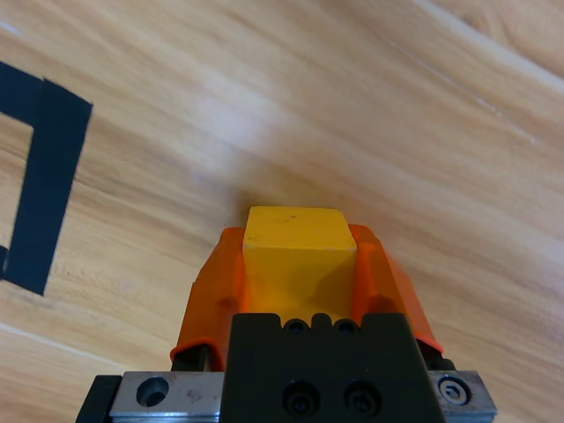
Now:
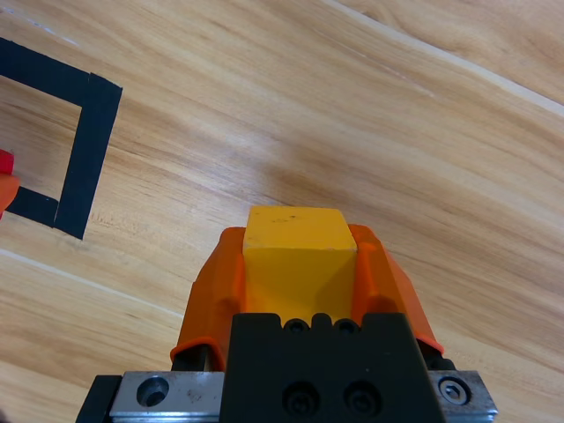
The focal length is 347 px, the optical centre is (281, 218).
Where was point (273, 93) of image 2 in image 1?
[312, 125]
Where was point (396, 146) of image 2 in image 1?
[471, 205]
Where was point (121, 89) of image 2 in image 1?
[90, 105]
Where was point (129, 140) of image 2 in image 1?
[105, 177]
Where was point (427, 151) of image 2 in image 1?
[511, 213]
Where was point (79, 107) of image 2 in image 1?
[30, 128]
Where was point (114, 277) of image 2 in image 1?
[87, 339]
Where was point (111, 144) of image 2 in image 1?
[79, 181]
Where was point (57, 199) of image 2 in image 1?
[6, 246]
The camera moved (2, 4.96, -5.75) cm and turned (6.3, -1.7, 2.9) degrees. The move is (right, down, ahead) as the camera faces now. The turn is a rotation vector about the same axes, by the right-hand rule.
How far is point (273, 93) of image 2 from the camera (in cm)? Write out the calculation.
Same point in image 1: (312, 125)
Lens distortion: small
Without the rotation = (312, 125) rotated by (-6.3, 1.7, -2.9) degrees = (318, 163)
Parallax in y = 163 - 93 = 70 px
Pixels from centre = 163 - 218 = -55 px
Depth = (focal length × move down - pixels from centre × move ahead) / parallax = (347 × 4.96 - (-55) × (-5.75)) / 70 = (1721.12 - 316.25) / 70 = 1404.87 / 70 = 20.1 cm
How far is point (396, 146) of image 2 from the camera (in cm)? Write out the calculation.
Same point in image 1: (471, 205)
Lens distortion: small
Without the rotation = (471, 205) rotated by (-6.3, 1.7, -2.9) degrees = (485, 233)
Parallax in x = 485 - 396 = 89 px
Pixels from centre = 485 - 281 = 204 px
Depth = (focal length × move right - pixels from centre × move ahead) / parallax = (347 × 2 - 204 × (-5.75)) / 89 = (694 - (-1173)) / 89 = 1867 / 89 = 21.0 cm
